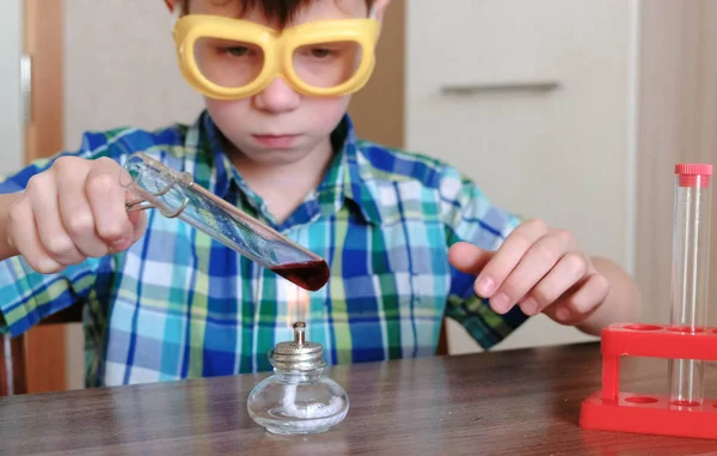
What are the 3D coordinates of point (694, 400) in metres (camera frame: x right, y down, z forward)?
(0.25, 0.13, 0.63)

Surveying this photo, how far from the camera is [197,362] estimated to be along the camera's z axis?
3.32ft

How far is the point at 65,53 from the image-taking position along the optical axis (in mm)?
2170

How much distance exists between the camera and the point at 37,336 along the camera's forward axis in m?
2.19

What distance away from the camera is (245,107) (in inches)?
37.5

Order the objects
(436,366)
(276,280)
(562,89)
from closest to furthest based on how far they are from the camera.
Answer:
(436,366)
(276,280)
(562,89)

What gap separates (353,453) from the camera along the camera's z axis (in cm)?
54

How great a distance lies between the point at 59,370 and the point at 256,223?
6.13ft

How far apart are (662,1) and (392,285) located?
1.14 metres

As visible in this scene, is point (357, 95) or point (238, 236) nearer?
point (238, 236)

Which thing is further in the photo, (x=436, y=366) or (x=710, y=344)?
(x=436, y=366)

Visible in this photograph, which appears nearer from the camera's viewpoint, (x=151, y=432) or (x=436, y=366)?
(x=151, y=432)

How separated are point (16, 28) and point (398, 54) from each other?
1.19m

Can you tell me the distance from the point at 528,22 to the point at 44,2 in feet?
3.92

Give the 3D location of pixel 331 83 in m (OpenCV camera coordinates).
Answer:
(-0.03, -0.17, 0.97)

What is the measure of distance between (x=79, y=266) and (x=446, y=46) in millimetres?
1372

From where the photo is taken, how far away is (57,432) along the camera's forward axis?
0.59m

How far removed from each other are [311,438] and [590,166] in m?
1.53

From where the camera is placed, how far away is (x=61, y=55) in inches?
85.0

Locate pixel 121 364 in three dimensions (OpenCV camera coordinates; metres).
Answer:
(-0.28, 0.16, 1.01)

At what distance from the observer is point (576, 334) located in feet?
6.67

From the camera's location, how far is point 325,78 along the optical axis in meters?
0.97

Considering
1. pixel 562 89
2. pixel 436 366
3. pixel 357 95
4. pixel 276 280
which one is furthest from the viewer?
pixel 357 95
